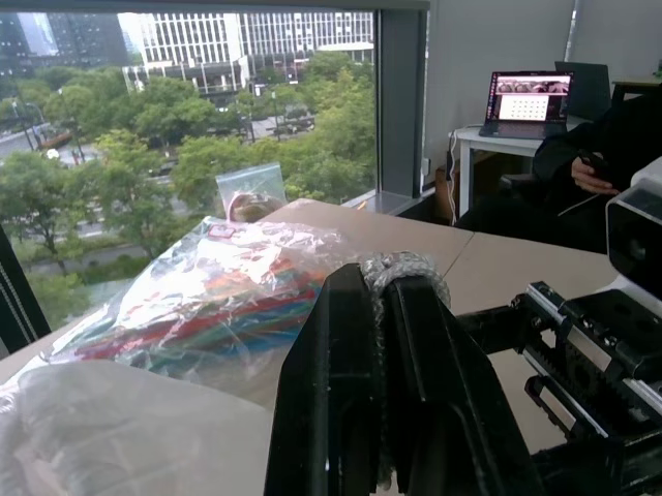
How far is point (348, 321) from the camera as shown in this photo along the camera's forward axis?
0.227ft

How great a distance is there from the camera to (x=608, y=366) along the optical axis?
126mm

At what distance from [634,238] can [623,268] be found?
0.015 m

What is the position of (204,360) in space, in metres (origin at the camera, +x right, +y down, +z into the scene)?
(-0.126, 0.112, 0.402)

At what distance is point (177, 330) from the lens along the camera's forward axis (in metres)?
0.414

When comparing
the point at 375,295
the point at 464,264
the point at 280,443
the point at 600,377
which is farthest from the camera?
the point at 464,264

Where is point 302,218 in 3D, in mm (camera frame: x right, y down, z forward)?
(-59, -59, 821)

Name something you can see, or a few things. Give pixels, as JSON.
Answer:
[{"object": "cord", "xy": [410, 272]}]

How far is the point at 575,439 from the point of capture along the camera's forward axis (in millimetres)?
127

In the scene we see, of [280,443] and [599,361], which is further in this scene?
[599,361]

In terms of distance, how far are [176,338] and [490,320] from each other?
1.104 feet

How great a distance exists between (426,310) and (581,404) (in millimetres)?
101

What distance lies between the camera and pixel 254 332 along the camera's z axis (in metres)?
0.432

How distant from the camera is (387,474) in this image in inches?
2.72

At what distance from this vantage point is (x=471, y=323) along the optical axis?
0.158 meters

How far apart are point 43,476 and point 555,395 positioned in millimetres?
399

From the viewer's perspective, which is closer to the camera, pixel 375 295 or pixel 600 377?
pixel 375 295

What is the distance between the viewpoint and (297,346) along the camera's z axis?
70 mm
